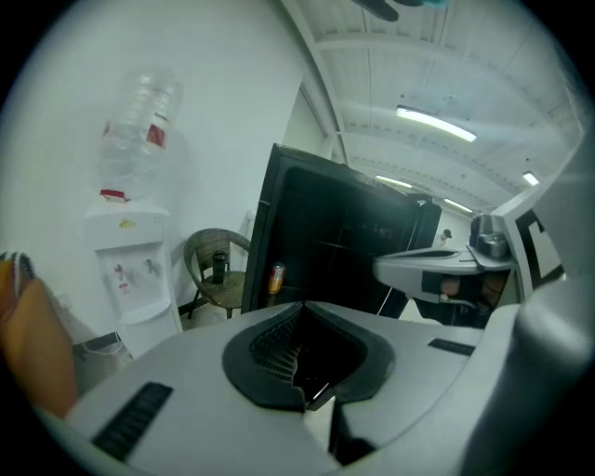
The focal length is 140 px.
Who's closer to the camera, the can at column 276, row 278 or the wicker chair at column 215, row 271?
The can

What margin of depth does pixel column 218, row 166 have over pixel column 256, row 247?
53.0 centimetres

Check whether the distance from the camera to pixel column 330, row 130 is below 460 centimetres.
Yes

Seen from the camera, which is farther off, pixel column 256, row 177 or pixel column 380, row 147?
Pixel column 380, row 147

